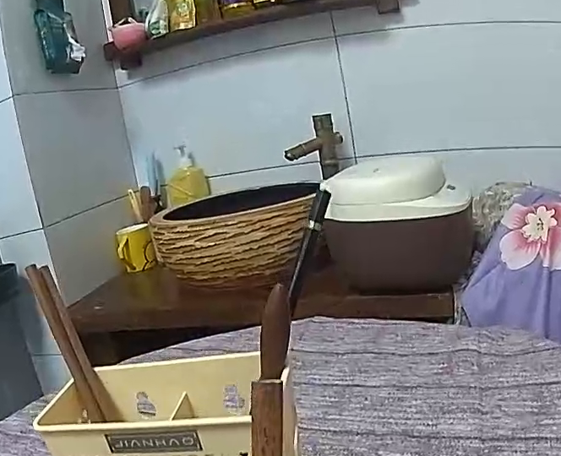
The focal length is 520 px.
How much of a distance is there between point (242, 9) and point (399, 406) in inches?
38.15

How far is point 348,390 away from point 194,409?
256 millimetres

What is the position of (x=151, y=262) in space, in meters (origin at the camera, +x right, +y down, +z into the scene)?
(-0.317, 0.079, 1.258)

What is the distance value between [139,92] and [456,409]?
1.165 metres

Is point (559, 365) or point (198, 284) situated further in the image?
point (198, 284)

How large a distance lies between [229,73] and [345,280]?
653 millimetres

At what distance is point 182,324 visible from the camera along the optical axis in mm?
903

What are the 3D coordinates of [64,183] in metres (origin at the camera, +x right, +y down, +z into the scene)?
(-0.484, -0.118, 1.112)

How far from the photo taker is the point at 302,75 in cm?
121.1

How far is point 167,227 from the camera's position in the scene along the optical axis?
93.1cm

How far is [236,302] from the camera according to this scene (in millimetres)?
872

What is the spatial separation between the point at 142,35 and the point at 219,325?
76.7 centimetres

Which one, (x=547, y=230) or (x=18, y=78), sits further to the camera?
(x=18, y=78)

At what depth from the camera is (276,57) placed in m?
1.217

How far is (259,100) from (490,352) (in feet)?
2.923

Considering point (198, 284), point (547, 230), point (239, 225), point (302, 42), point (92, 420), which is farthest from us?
point (302, 42)

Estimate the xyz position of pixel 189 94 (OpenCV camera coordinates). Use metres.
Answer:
(-0.226, -0.350, 1.295)

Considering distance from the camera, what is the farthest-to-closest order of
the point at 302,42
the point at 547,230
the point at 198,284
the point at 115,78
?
the point at 115,78 > the point at 302,42 > the point at 198,284 > the point at 547,230

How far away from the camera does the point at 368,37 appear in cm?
114.9

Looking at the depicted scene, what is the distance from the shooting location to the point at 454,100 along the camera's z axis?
3.708 feet

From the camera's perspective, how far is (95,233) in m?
1.194

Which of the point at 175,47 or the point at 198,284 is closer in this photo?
the point at 198,284

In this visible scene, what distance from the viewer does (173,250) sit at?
937 millimetres
